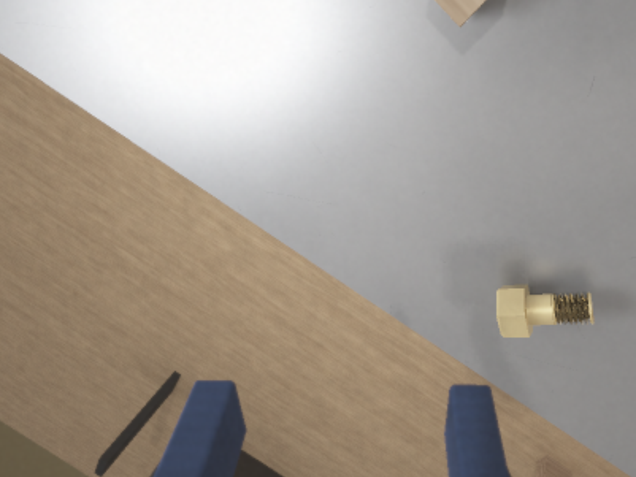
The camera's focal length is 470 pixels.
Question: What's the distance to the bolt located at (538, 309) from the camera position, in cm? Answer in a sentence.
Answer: The bolt located at (538, 309) has a depth from the camera of 28.1 centimetres.

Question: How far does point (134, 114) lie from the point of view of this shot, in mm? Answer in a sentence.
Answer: The z-distance from the camera to point (134, 114) is 365 millimetres.

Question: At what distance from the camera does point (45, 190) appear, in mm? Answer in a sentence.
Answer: Point (45, 190) has a depth from the camera of 2102 millimetres.

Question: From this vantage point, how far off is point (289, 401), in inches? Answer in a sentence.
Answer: Measured from the camera, point (289, 401) is 88.5 inches away.

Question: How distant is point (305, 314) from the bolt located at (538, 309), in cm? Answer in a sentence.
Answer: A string stretched from the bolt located at (538, 309) to point (305, 314) would measure 161.7 centimetres.

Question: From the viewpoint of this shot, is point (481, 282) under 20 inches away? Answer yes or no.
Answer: yes

